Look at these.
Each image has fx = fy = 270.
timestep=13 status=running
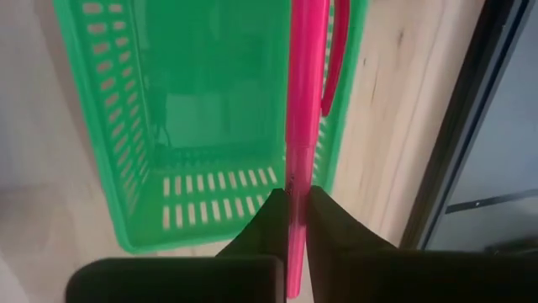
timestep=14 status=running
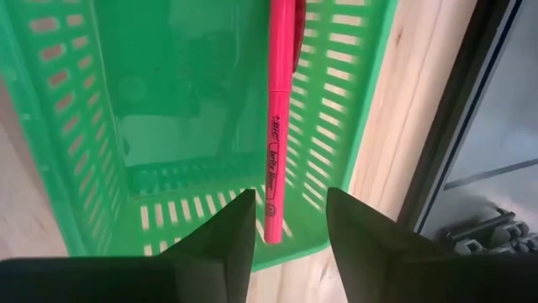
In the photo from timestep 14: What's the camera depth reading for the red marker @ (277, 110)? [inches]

Approximately 4.7 in

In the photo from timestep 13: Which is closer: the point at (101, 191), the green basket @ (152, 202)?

The green basket @ (152, 202)

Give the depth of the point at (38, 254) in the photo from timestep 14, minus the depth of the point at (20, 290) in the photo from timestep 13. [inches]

-2.0 in

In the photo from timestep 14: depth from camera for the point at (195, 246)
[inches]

Approximately 2.4 in

